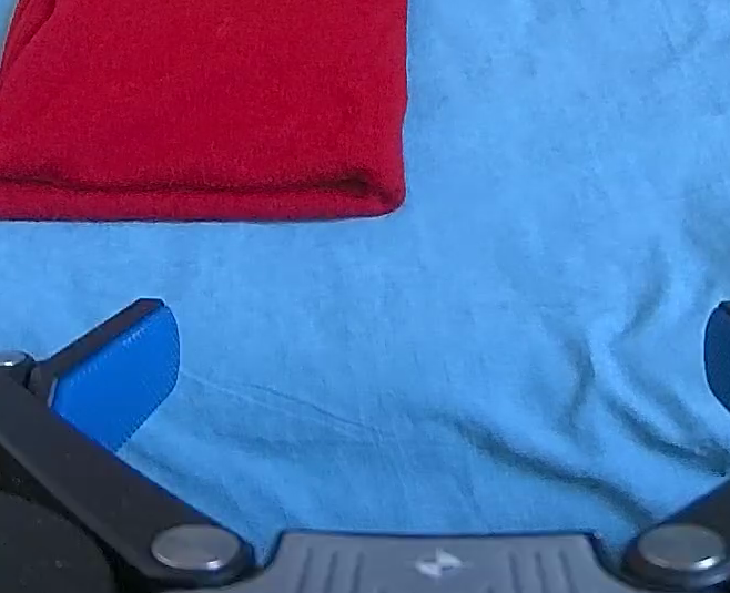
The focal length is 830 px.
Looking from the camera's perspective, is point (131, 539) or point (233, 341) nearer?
point (131, 539)

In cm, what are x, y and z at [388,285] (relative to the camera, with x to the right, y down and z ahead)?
(1.0, -0.5, 34.1)

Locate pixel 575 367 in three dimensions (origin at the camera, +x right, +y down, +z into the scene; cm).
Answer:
(8.1, 2.9, 31.5)

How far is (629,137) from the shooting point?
0.37m

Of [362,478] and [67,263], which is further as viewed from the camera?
[67,263]

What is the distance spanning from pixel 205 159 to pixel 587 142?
0.18 m

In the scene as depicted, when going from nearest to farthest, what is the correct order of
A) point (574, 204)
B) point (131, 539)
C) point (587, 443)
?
point (131, 539) < point (587, 443) < point (574, 204)

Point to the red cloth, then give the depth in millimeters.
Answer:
(213,50), 399 millimeters

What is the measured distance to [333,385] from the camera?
0.32 m

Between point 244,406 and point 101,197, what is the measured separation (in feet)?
0.42

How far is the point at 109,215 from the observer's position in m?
0.37

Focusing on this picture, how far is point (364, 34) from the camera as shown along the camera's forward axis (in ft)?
1.27

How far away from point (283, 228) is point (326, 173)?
0.102 ft

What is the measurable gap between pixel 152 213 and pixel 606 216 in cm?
20.3

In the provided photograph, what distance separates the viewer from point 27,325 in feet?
1.15

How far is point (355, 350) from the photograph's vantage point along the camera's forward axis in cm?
32.9

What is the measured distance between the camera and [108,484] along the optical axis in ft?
0.24

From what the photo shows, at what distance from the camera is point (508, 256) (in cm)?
34.4
